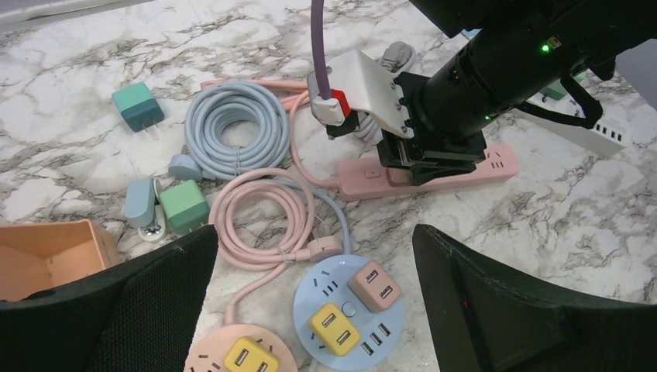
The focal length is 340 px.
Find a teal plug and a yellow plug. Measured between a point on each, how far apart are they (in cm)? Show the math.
Teal plug: at (135, 102), depth ≈ 38.5 cm
Yellow plug: at (329, 323), depth ≈ 27.5 cm
Offset across the image ≈ 30.8 cm
Depth offset = 38.5 − 27.5 = 11.0 cm
Straight-line distance = √(offset across the image² + depth offset²) = √(30.8² + 11.0²) = 32.7 cm
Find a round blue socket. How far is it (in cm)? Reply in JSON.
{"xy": [322, 288], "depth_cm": 32.9}
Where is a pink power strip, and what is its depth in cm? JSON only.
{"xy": [370, 181], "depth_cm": 38.4}
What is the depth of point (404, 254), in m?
0.383
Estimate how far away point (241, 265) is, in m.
0.341
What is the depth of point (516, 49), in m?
0.194
